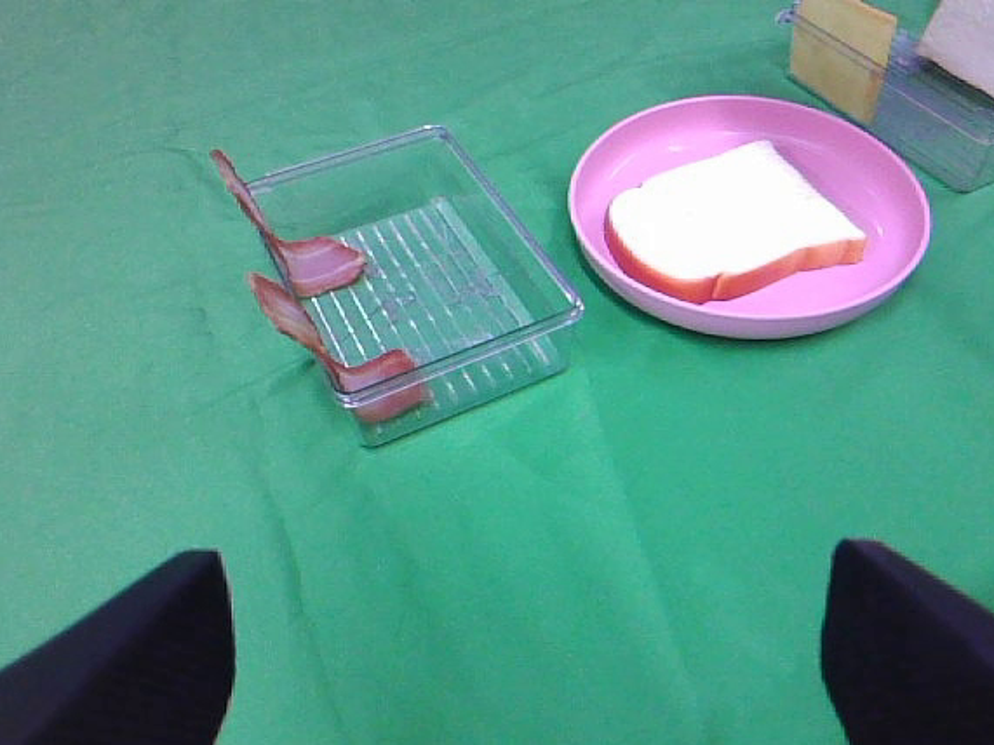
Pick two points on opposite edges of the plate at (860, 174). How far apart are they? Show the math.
Physical size ~ 20.7 cm
Edges: (571, 217), (930, 217)
Apparent size = 930 - 571 = 359 px
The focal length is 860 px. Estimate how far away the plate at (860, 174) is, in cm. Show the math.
Depth = focal length * physical size / apparent size = 860 * 20.7 / 359 = 49.6 cm
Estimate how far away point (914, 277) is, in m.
0.511
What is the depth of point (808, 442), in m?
0.436
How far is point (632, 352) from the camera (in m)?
0.479
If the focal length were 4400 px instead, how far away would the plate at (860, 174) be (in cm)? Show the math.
Depth = focal length * physical size / apparent size = 4400 * 20.7 / 359 = 253.7 cm
